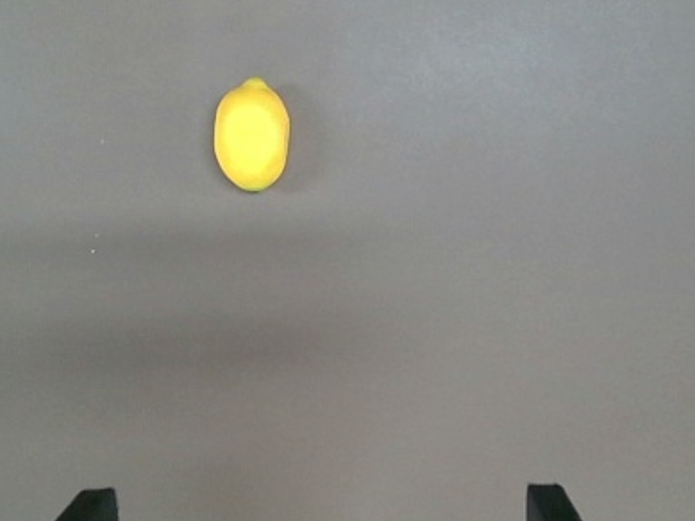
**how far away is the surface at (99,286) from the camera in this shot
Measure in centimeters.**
Approximately 62.9 cm

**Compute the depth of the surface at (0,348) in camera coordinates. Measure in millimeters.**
Approximately 643 mm

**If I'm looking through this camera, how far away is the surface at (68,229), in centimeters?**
Approximately 62.0 cm

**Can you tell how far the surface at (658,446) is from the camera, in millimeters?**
Approximately 645 mm

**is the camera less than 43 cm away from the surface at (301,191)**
No

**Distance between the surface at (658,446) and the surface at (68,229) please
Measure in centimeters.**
Approximately 57.9 cm

